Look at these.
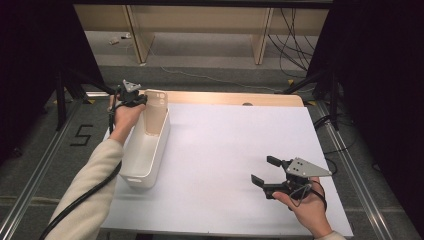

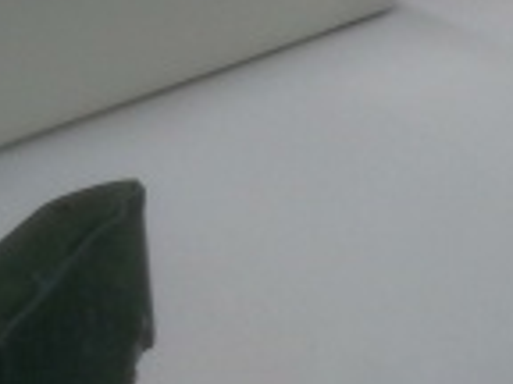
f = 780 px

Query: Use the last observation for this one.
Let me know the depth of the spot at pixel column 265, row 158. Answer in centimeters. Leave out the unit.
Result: 37.0
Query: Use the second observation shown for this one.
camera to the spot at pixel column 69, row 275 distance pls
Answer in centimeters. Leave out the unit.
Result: 7.4
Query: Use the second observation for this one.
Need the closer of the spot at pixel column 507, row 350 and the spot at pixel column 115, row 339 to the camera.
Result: spot at pixel column 115, row 339
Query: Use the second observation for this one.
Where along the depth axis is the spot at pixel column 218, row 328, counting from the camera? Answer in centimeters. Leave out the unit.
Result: 28.2
